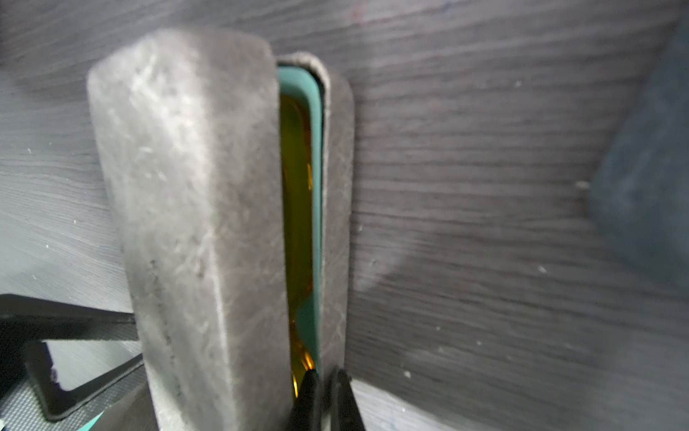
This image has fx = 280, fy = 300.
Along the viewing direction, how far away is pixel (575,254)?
6.3 cm
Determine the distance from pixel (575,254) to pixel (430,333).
4.1 cm
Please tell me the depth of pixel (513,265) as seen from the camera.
6.9 cm
